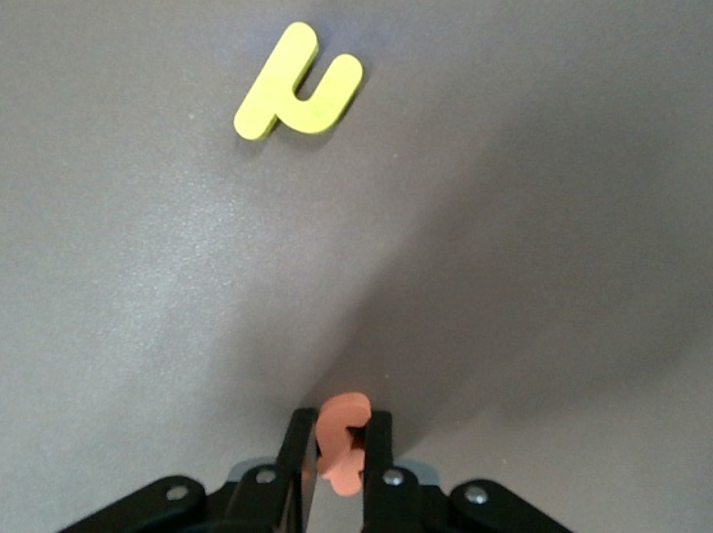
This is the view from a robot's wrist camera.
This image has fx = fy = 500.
- Need depth of the spot at (260,162) from the camera. I need it in centimetres.
- 14.4 cm
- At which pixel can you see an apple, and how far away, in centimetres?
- not in view
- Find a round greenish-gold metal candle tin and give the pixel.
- no round greenish-gold metal candle tin in view
- how far is the spot at (378,138) from the spot at (298,78) in real life
I need it in centimetres.
- 2.7 cm
